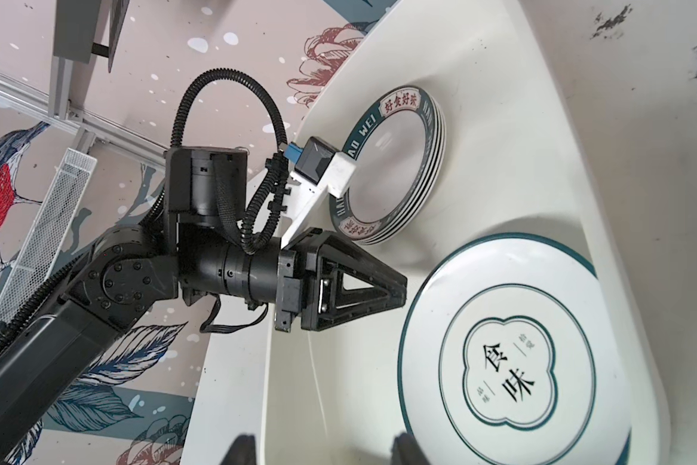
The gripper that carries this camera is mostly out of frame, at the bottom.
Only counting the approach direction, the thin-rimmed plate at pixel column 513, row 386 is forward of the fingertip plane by 141mm.
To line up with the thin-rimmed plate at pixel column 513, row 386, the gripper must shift right.
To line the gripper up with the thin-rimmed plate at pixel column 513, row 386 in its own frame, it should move 137mm right and 136mm down.
